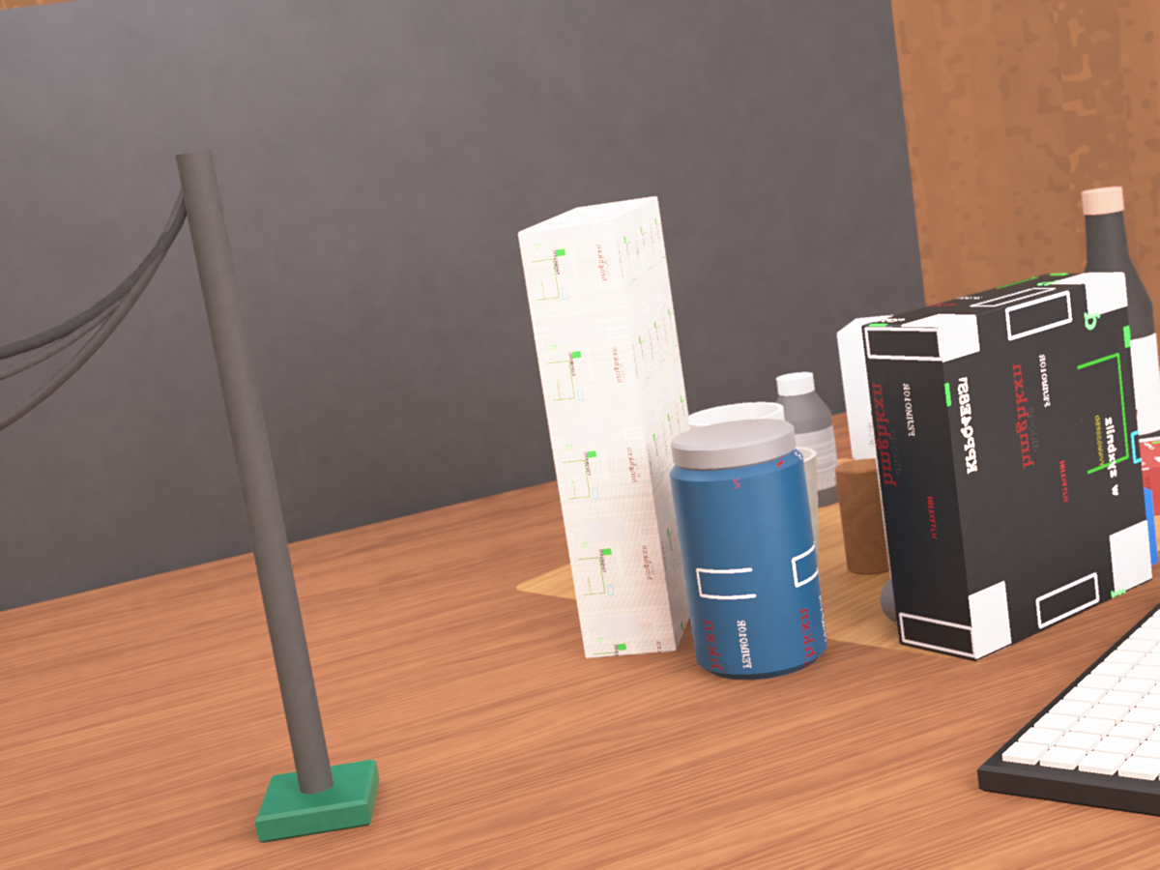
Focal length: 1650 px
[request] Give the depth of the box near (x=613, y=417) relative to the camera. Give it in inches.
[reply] 41 inches
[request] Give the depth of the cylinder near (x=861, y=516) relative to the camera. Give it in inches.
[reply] 46 inches
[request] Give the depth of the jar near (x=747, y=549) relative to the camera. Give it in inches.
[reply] 39 inches
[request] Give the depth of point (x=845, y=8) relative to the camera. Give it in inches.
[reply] 68 inches
